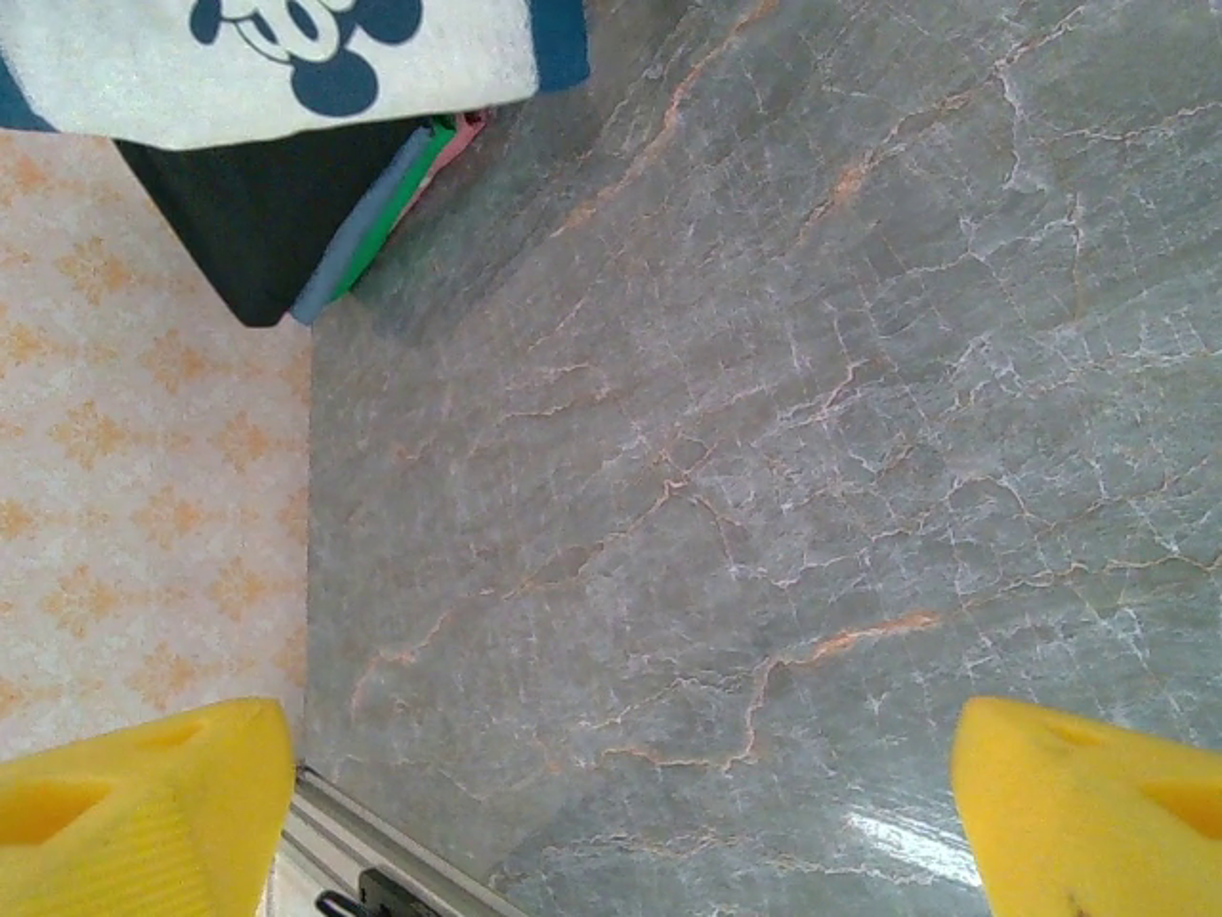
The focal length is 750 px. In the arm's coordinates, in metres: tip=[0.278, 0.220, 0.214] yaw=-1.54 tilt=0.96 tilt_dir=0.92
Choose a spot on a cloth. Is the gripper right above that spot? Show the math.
Cloth: pixel (172, 75)
Where the gripper would land: (1103, 607)
Gap right in the image ≈ -0.215 m
Gap up in the image ≈ 0.183 m
Image right, in the arm's axes = (cos(yaw), sin(yaw)) = (cos(-1.54), sin(-1.54)) = (0.031, -1.000)
Image up, in the arm's axes = (-sin(yaw), cos(yaw)) = (1.000, 0.031)
Move = gap right × image right + gap up × image up = -0.215 × (0.031, -1.000) + 0.183 × (1.000, 0.031) = (0.176, 0.221) m
Target = tip + move = (0.278, 0.220) + (0.176, 0.221) = (0.454, 0.441) m
Distance to move = √(0.176² + 0.221²) = 0.283 m
Lined up (within 0.02 m)? 0.283 ≥ 0.02, so no
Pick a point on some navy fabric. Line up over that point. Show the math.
Navy fabric: pixel (566, 56)
Where the gripper would land: (1103, 607)
Gap right in the image ≈ -0.152 m
Gap up in the image ≈ 0.212 m
Image right, in the arm's axes = (cos(yaw), sin(yaw)) = (cos(-1.54), sin(-1.54)) = (0.031, -1.000)
Image up, in the arm's axes = (-sin(yaw), cos(yaw)) = (1.000, 0.031)
Move = gap right × image right + gap up × image up = -0.152 × (0.031, -1.000) + 0.212 × (1.000, 0.031) = (0.207, 0.159) m
Target = tip + move = (0.278, 0.220) + (0.207, 0.159) = (0.485, 0.379) m
Distance to move = √(0.207² + 0.159²) = 0.261 m
Lined up to begin with (within 0.02 m)? 0.261 ≥ 0.02, so no
